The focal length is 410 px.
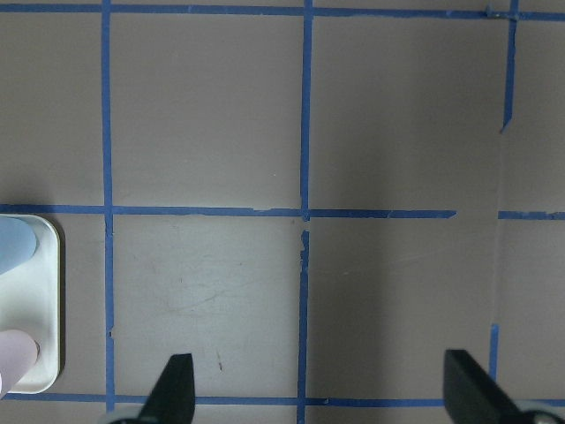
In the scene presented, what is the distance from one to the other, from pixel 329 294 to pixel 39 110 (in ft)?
1.368

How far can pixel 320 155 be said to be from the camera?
49.7cm

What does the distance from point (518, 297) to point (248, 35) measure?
46.1cm

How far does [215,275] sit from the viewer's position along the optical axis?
50.6 cm

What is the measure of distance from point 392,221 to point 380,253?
4.3cm

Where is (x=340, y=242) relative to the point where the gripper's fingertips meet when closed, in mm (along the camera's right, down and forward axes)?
(56, -22, 344)

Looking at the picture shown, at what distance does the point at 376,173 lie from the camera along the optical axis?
0.499 metres

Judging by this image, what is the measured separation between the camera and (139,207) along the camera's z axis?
0.500m

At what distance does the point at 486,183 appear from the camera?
1.641 ft

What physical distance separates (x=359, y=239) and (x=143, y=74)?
1.076 ft

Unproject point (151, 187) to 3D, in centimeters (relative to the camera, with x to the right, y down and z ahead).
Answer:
(-16.3, -3.2, 49.9)

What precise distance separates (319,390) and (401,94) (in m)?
0.381

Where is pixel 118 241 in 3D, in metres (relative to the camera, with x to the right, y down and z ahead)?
(-0.204, 0.034, 0.503)

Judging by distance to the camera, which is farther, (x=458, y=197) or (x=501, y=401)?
(x=458, y=197)

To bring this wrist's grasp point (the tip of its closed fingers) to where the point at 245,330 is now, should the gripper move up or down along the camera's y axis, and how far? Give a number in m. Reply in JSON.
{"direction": "down", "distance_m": 0.089}

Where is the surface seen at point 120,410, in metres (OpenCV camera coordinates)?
(-0.208, 0.249, 0.517)

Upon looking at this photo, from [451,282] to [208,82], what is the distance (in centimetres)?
38.4

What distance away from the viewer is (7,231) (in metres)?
0.441

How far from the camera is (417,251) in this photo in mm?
505

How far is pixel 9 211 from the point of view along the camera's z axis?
500 mm

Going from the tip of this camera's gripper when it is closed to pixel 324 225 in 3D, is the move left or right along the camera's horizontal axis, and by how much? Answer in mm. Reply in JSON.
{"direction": "right", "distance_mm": 36}

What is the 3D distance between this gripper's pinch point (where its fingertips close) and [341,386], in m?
0.395

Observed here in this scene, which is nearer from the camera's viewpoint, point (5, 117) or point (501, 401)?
point (501, 401)

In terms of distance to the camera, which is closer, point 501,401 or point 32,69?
point 501,401

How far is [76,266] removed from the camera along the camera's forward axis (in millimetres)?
505
